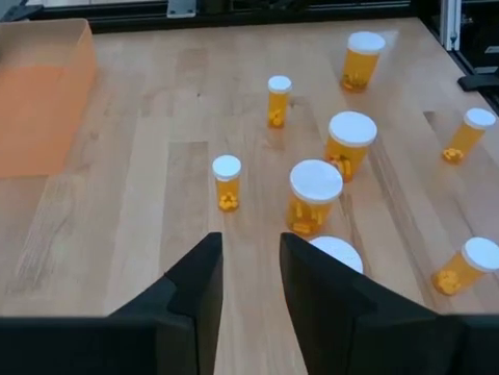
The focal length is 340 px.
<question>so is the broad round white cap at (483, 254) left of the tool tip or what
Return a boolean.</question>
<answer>False</answer>
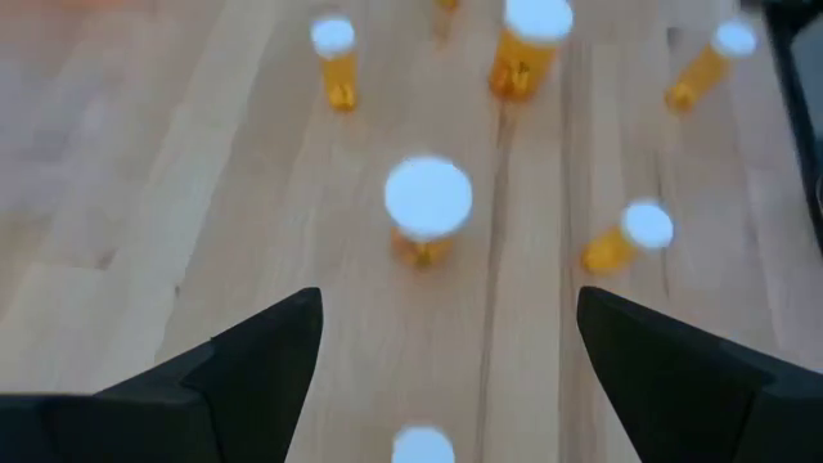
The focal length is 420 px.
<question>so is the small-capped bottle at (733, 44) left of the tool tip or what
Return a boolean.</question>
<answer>False</answer>
